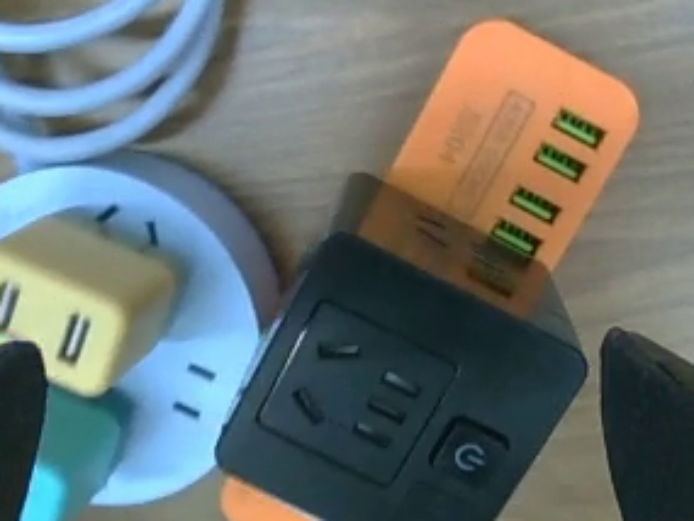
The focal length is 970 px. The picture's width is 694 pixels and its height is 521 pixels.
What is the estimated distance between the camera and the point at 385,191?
0.787 ft

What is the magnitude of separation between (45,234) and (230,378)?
6.4 centimetres

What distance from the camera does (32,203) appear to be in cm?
26.7

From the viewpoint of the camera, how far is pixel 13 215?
0.269 meters

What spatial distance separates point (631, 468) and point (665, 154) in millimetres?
152

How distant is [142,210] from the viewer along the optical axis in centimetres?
26.4

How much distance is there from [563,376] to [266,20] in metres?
0.138

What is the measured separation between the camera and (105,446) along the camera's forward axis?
255 millimetres

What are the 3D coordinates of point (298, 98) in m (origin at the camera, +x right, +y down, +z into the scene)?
(-0.014, -0.047, 0.276)

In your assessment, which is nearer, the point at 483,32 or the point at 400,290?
the point at 400,290

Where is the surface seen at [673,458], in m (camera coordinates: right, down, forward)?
(0.040, 0.024, 0.117)

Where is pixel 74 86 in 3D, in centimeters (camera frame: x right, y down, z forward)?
(-7.3, -4.7, 25.7)

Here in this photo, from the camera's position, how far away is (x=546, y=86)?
9.34 inches

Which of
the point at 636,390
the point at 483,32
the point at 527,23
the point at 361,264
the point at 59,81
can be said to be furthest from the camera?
the point at 59,81

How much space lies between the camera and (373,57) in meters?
0.270

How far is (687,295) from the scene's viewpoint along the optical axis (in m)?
0.274

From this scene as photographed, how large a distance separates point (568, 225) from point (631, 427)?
0.118 m

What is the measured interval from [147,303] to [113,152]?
60 millimetres

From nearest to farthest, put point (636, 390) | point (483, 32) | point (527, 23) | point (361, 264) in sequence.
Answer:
point (636, 390), point (361, 264), point (483, 32), point (527, 23)

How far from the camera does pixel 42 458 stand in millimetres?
238

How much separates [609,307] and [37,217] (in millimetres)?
164

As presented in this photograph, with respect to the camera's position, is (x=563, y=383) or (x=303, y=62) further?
(x=303, y=62)

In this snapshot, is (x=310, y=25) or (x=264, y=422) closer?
(x=264, y=422)
